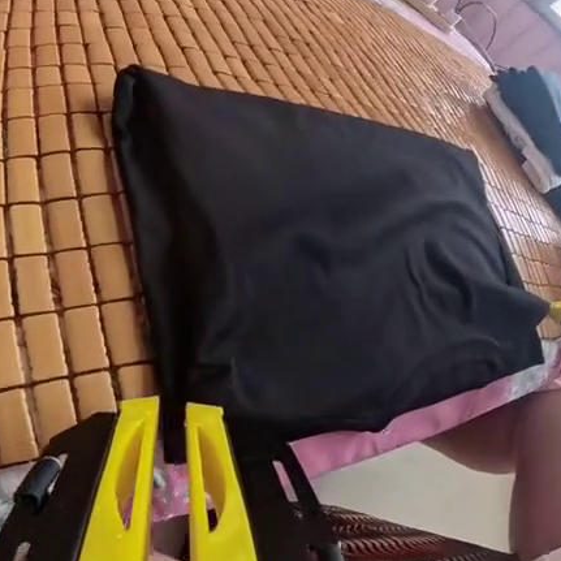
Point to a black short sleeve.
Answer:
(x=313, y=258)
